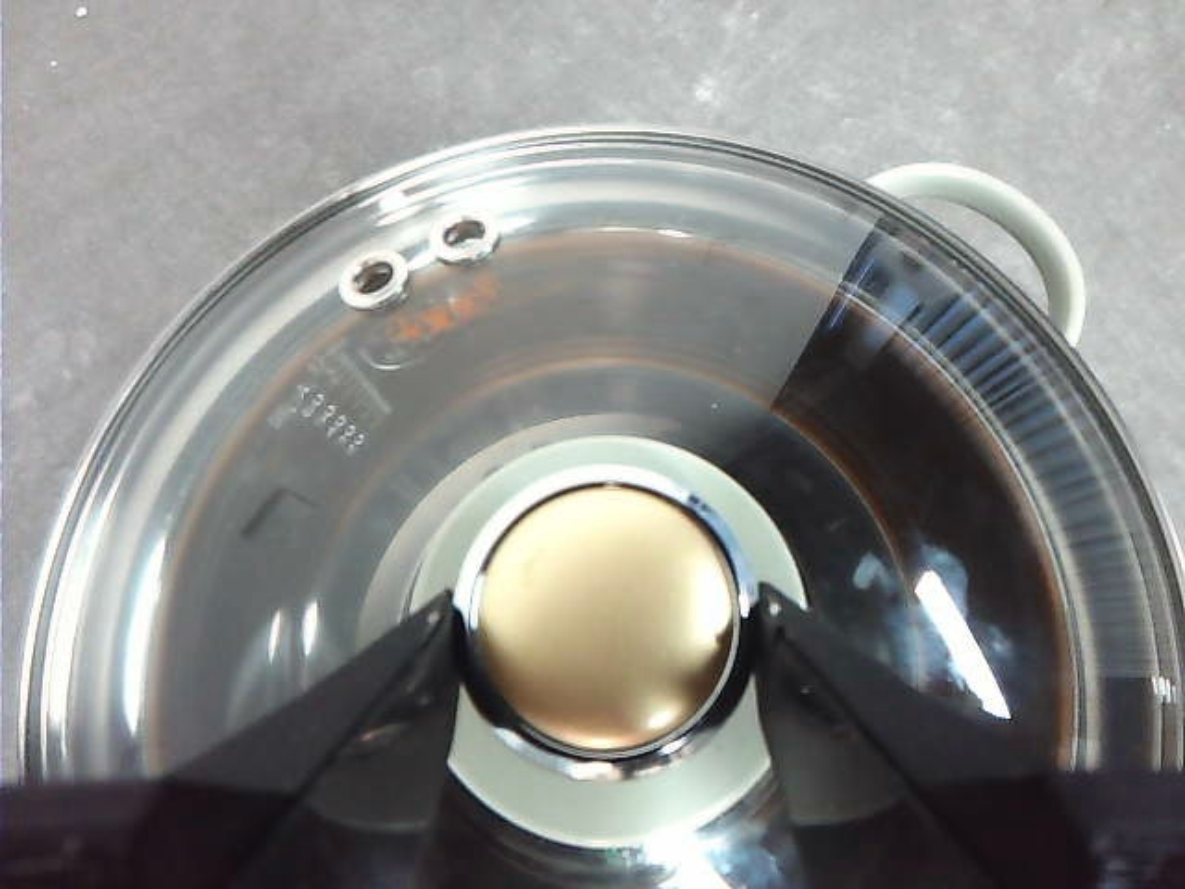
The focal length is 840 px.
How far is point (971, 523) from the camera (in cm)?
17.8
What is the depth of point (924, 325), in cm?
17.9
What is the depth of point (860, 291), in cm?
18.3
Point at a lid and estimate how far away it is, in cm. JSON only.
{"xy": [713, 319], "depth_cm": 18.9}
